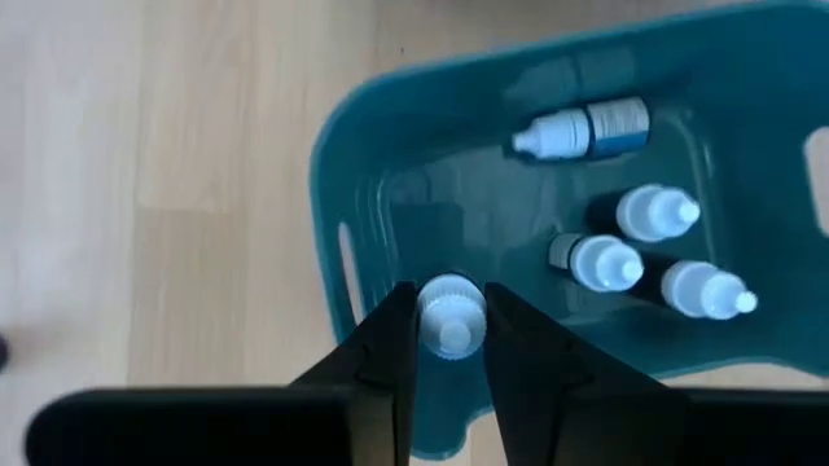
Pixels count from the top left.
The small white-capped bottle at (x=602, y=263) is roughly 0.017 meters across.
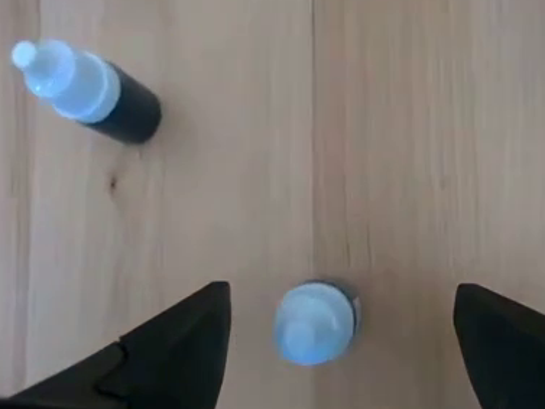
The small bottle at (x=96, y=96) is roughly 0.017 meters across.
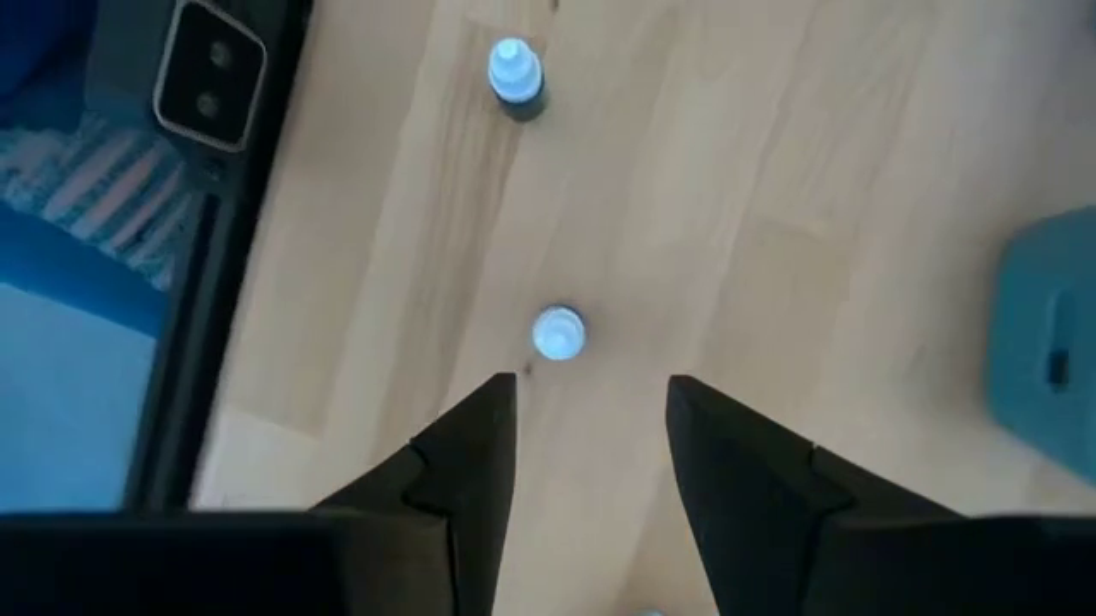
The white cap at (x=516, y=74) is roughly 0.019 meters across.
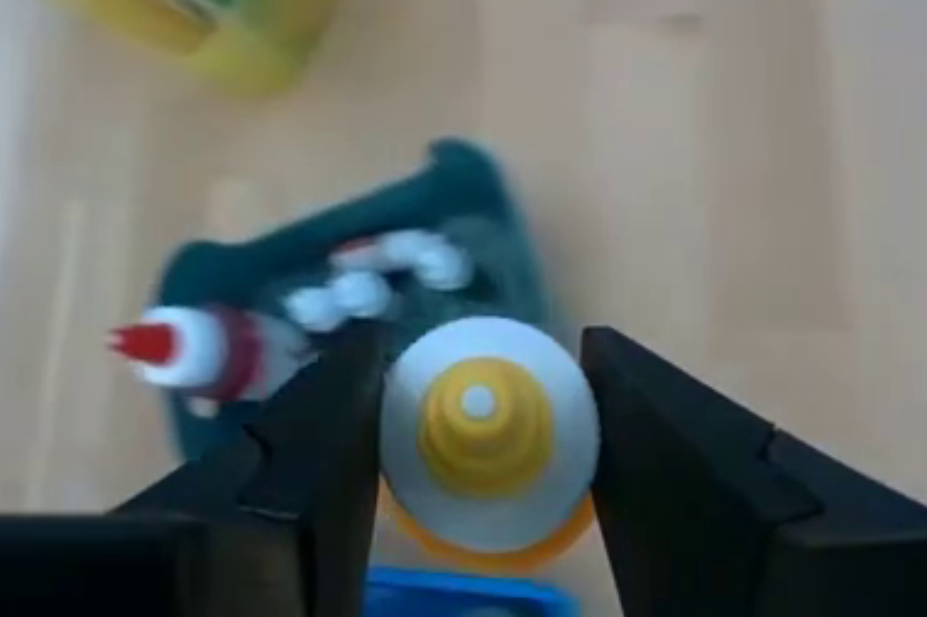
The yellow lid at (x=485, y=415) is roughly 0.014 meters across.
